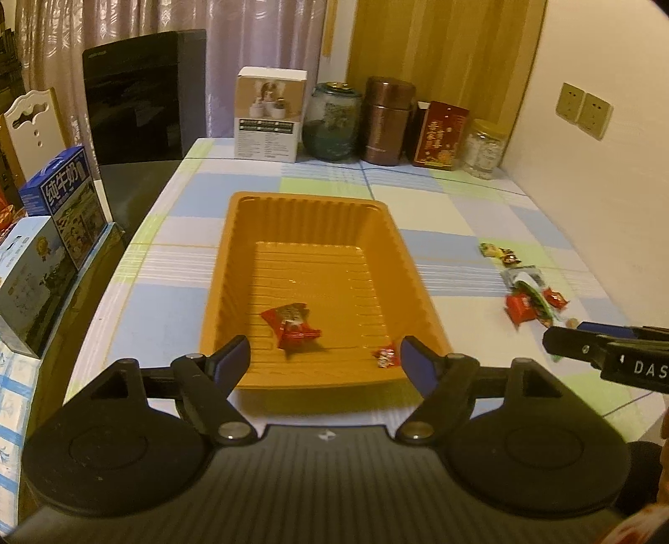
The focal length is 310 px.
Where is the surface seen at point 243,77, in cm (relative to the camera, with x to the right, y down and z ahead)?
(-15.4, -35.2, 49.8)

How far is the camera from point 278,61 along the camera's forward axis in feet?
4.055

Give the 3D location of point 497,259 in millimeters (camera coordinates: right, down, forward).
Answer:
(292, -9, 474)

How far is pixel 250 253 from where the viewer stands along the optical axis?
0.399m

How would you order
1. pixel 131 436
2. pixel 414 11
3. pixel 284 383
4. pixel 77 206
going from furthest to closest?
1. pixel 77 206
2. pixel 414 11
3. pixel 284 383
4. pixel 131 436

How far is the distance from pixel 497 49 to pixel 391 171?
1.519ft

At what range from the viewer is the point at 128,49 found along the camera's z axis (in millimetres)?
537

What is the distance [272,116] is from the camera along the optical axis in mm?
558

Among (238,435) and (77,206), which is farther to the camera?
(77,206)

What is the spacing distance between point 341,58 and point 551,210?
0.649 m

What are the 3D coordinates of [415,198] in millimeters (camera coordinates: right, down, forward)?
(178, -132, 589)

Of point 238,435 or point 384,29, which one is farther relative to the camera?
point 384,29

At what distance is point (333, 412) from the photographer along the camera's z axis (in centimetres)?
26.7

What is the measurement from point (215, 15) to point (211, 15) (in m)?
0.021

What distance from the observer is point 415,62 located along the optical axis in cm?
60.7

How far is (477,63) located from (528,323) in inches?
25.34

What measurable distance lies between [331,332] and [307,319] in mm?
30

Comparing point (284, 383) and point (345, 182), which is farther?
point (345, 182)

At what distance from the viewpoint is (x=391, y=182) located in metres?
0.626

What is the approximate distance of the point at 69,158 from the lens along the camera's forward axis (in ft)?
1.888

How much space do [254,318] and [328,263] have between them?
133mm

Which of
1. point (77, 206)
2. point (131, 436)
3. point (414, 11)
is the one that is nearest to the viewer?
point (131, 436)

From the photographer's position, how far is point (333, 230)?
43.7 centimetres
